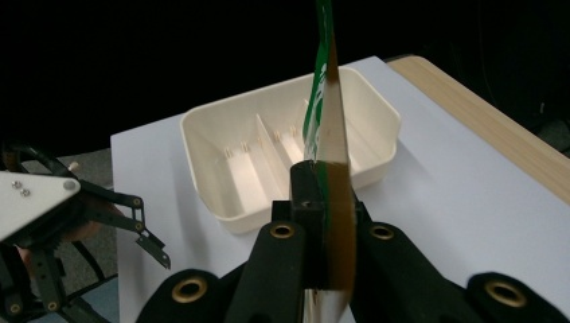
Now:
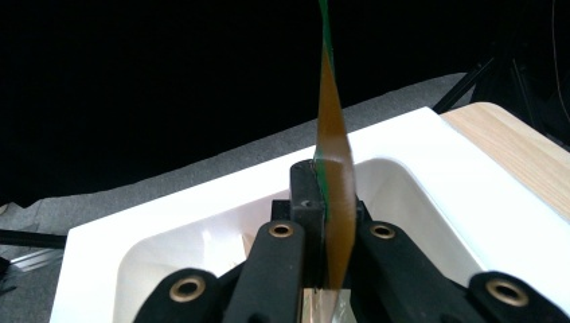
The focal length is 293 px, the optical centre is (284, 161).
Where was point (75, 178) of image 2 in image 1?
[59, 139]
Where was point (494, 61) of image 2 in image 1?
[436, 42]
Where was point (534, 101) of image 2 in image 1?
[466, 77]
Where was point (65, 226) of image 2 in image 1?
hidden
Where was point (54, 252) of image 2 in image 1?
hidden
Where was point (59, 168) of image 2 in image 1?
[44, 129]
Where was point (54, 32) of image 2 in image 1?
out of view
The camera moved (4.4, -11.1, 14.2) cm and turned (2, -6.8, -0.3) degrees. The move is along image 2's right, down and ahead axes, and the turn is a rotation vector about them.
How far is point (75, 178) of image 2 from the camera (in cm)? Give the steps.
Match in image 1: (59, 139)
Lens distortion: small
Corrected for the turn = (59, 139) rotated by (-2, 6.8, 0.3) degrees = (110, 150)
Parallax in x = 110 − 75 = 35 px
Pixels from centre = 110 − 284 = -174 px
Depth = (focal length × move right − pixels from centre × move ahead) ÷ parallax = (293 × 4.4 − (-174) × 14.2) ÷ 35 = (1289.2 − (-2470.8)) ÷ 35 = 3760 ÷ 35 = 107.4 cm
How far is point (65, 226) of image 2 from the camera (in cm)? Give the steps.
Match in image 1: hidden, so can't triangulate
Estimated depth ≈ 123.9 cm
